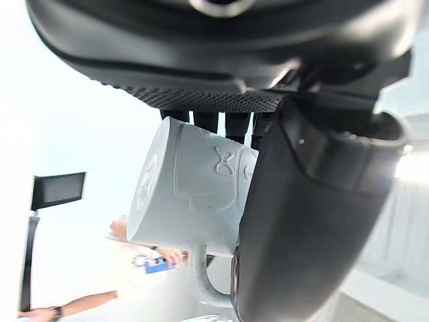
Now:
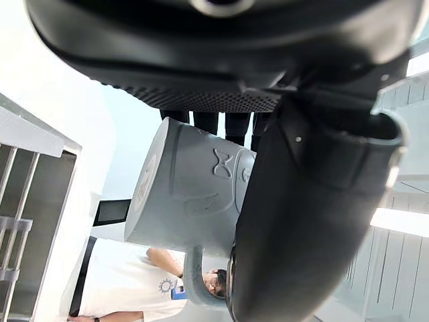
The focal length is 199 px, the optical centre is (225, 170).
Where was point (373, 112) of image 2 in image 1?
on the gripper
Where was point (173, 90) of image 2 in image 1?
on the gripper
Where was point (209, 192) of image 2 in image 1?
moved
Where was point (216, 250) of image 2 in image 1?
moved
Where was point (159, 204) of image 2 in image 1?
moved
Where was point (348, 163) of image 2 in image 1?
on the gripper
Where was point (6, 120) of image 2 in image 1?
out of view
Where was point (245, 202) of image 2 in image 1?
on the gripper
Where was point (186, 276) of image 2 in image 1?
moved
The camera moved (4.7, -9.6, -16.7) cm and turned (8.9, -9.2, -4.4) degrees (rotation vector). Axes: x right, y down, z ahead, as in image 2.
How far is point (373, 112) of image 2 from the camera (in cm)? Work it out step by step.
Same point in image 1: it moves with the camera, so can't triangulate
Depth by eye ~ 4.8 cm
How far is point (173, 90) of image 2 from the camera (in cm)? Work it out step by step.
Same point in image 1: it moves with the camera, so can't triangulate
Depth by eye ~ 6.3 cm
